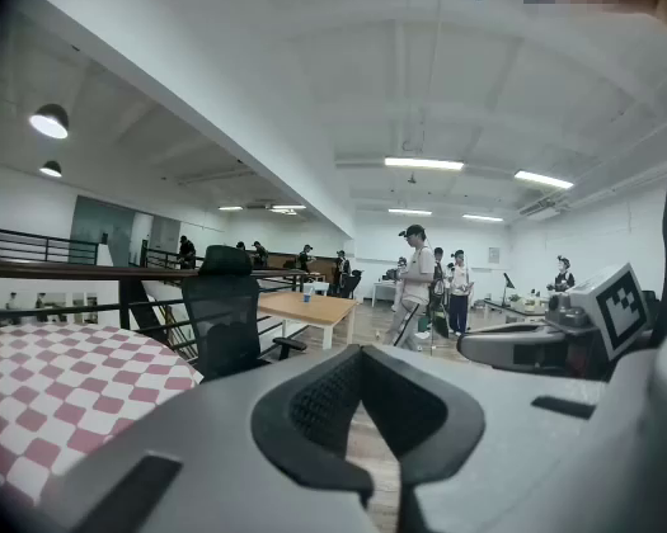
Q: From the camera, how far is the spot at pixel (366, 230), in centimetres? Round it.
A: It's roughly 484 cm from the lens.
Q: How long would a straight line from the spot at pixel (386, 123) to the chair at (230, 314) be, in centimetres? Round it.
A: That's roughly 249 cm.
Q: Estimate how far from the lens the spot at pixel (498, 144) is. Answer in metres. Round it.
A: I'd say 1.63 m.
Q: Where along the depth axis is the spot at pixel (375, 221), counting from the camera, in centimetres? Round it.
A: It's roughly 479 cm from the lens.
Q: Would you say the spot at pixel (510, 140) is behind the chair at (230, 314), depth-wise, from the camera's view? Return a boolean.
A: true
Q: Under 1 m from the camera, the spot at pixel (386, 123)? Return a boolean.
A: false
